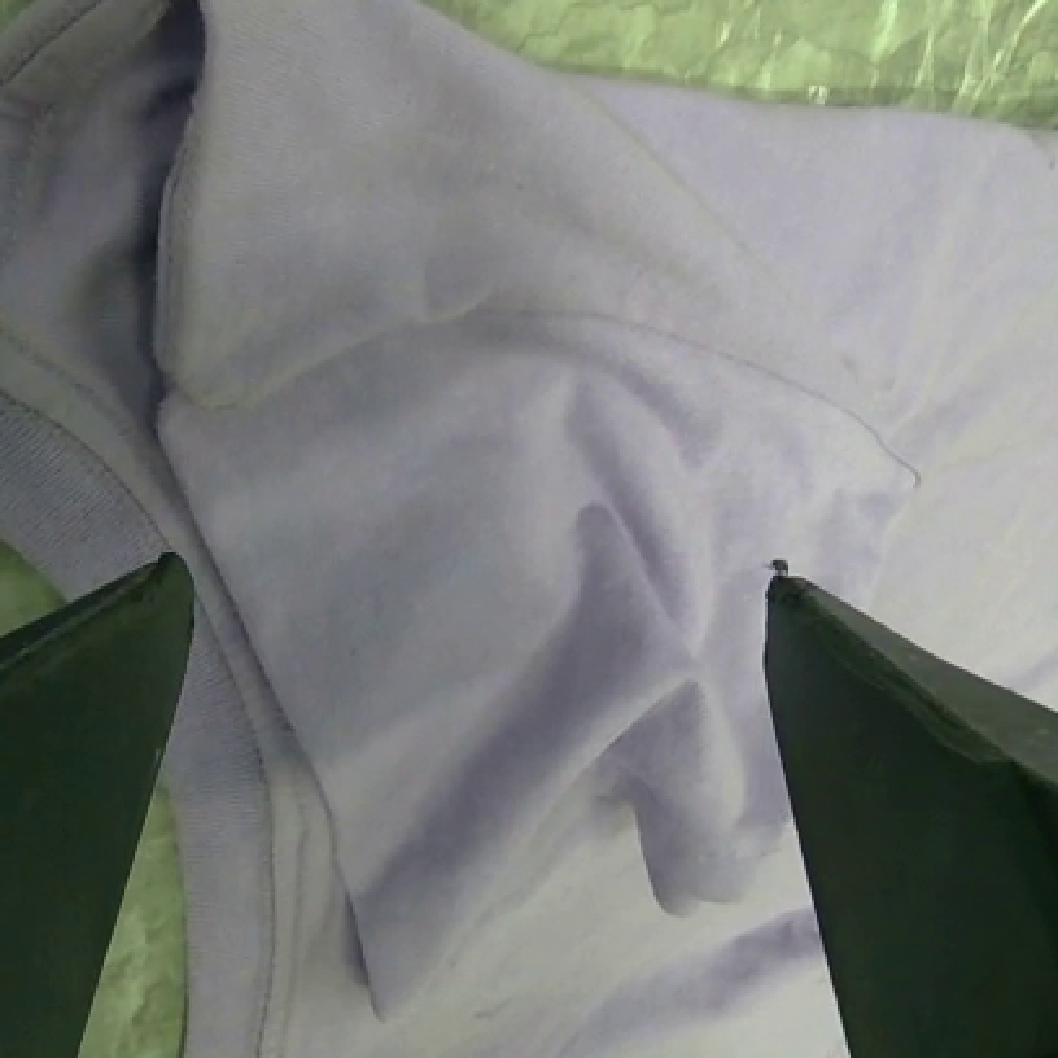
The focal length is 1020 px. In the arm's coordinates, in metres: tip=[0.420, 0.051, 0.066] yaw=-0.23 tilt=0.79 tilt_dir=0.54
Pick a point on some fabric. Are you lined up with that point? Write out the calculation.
Fabric: pixel (475, 356)
Going straight down, the gripper lands at: (317, 483)
Error right in the image ≈ 0.034 m
Error up in the image ≈ 0.020 m
Image right, in the arm's axes = (cos(yaw), sin(yaw)) = (cos(-0.23), sin(-0.23)) = (0.974, -0.228)
Image up, in the arm's axes = (-sin(yaw), cos(yaw)) = (0.228, 0.974)
Move = error right · image right + error up · image up = 0.034 · (0.974, -0.228) + 0.020 · (0.228, 0.974) = (0.038, 0.012) m
Goal = tip + move = (0.420, 0.051) + (0.038, 0.012) = (0.458, 0.063) m
Distance to move = √(0.038² + 0.012²) = 0.040 m
Lined up (within 0.02 m)? 0.040 ≥ 0.02, so no
